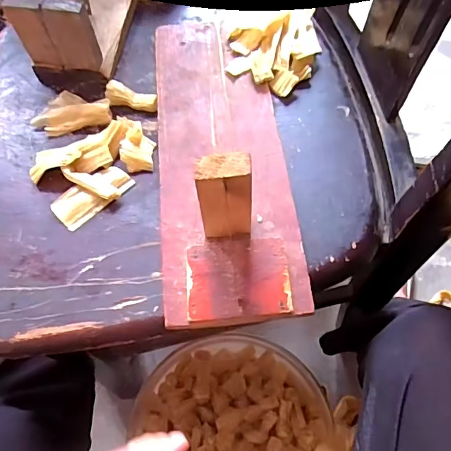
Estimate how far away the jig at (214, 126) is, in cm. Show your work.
Endpoints: (216, 22), (239, 324)
Real size ≈ 26.6 cm
Apparent size = sqrt((239 - 216)^2 + (324 - 22)^2) = 303 px
Focal length ≈ 450 px
Depth = focal length * real size / apparent size = 450 * 26.6 / 303 = 39.5 cm
